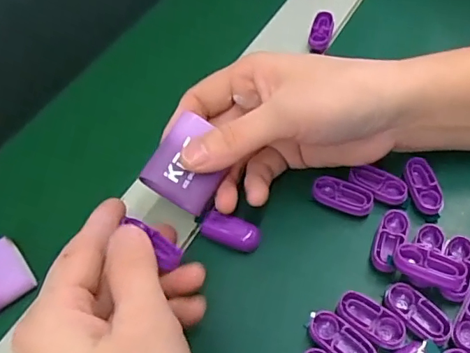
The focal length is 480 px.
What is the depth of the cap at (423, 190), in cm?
27.0
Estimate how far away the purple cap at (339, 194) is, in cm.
26.7
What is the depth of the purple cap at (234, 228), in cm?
25.4
